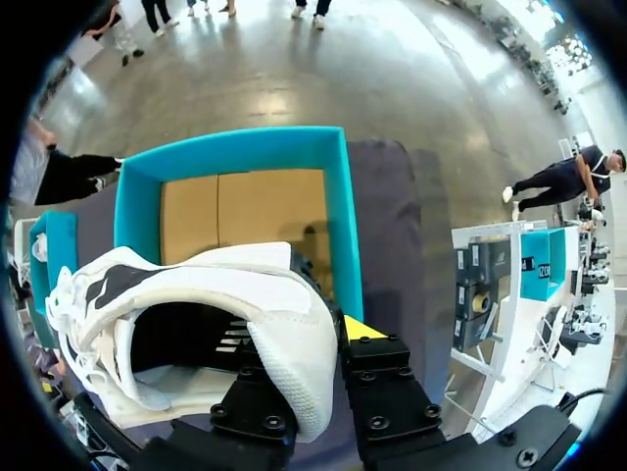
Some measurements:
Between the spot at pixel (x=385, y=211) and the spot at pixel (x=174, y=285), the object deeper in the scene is the spot at pixel (x=385, y=211).
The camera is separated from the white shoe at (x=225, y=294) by 72 millimeters.
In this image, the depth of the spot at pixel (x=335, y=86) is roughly 1294 millimeters.
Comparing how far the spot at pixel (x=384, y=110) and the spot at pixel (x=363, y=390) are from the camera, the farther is the spot at pixel (x=384, y=110).
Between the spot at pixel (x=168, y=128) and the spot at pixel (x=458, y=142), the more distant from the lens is the spot at pixel (x=458, y=142).
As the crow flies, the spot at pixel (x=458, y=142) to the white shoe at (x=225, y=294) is 2096 millimeters.
